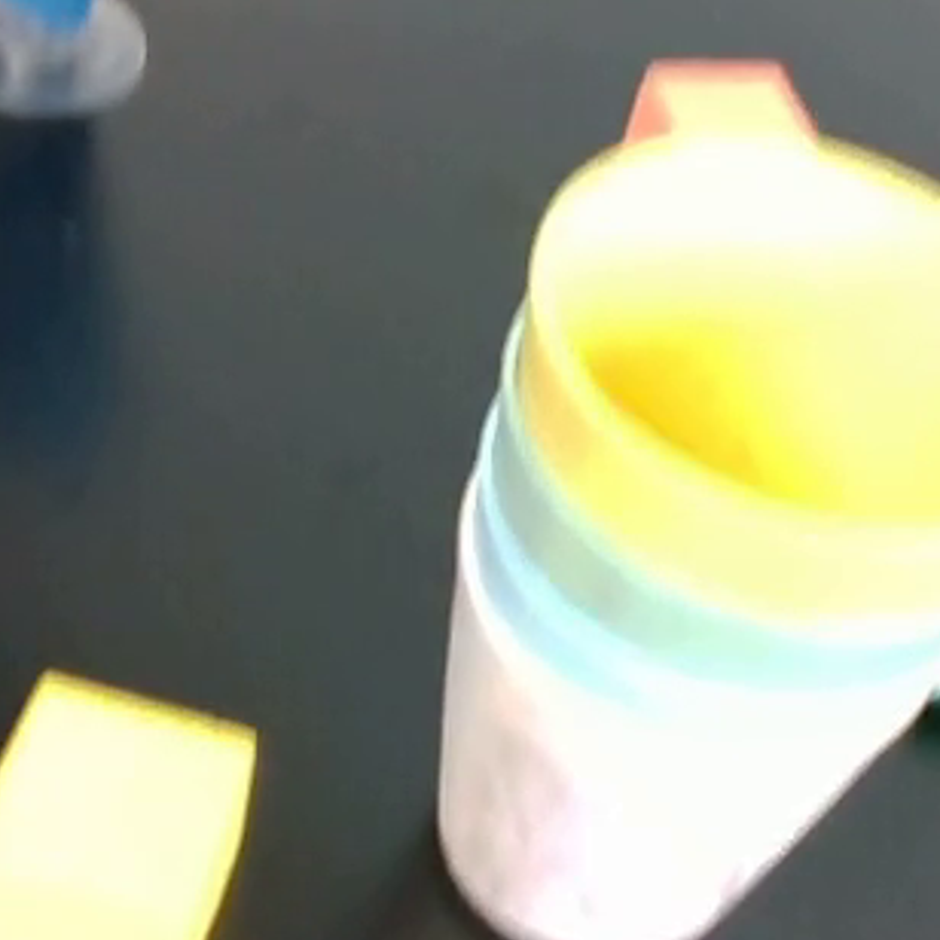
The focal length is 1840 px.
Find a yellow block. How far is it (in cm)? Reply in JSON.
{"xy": [96, 856], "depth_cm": 27.4}
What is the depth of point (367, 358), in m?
0.394
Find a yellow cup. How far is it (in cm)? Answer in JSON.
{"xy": [801, 398], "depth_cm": 29.9}
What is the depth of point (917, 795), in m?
0.361
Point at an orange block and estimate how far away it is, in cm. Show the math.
Pixel: (733, 96)
Edge pixels: (637, 102), (795, 94)
Apparent size = sqrt((795 - 637)**2 + (102 - 94)**2) = 158 px
Real size ~ 4.0 cm
Distance from the camera = focal length * real size / apparent size = 1840 * 4.0 / 158 = 46.6 cm
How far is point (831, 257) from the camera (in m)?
0.283
